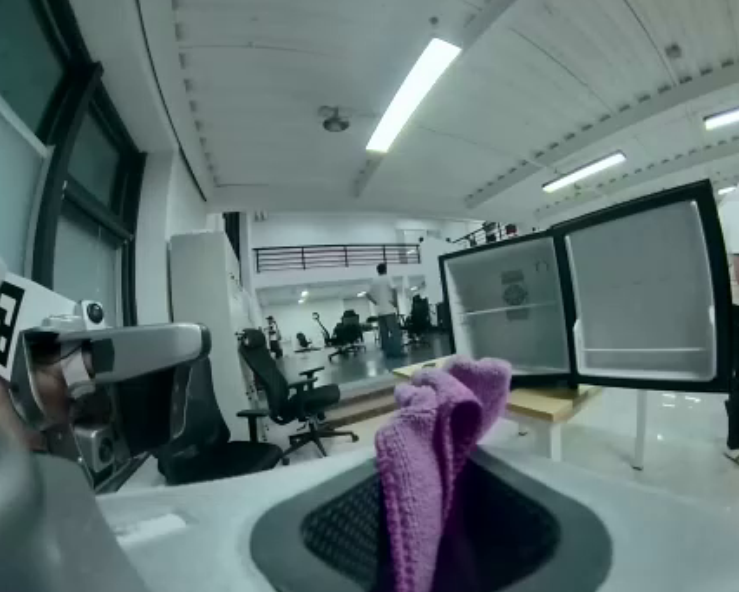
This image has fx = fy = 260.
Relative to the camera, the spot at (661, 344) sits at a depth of 0.33 metres.
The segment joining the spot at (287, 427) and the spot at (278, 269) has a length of 2.98 metres.
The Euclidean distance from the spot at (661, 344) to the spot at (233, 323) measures 2.18 metres.
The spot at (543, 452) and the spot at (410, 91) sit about 2.03 metres from each other.
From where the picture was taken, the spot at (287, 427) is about 2.36 metres away.
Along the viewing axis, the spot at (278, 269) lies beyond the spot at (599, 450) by 3.65 metres.
